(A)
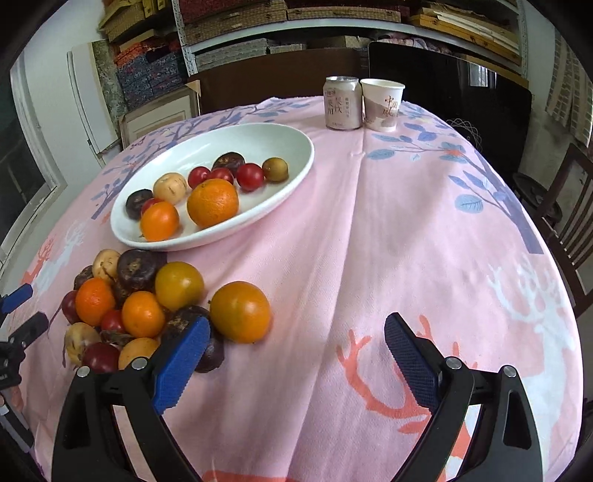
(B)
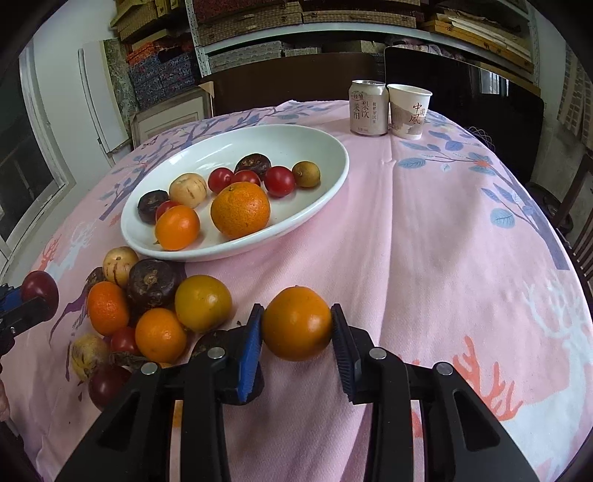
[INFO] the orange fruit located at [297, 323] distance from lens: 3.9 in
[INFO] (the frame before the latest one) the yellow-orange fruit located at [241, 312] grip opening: 1.6 in
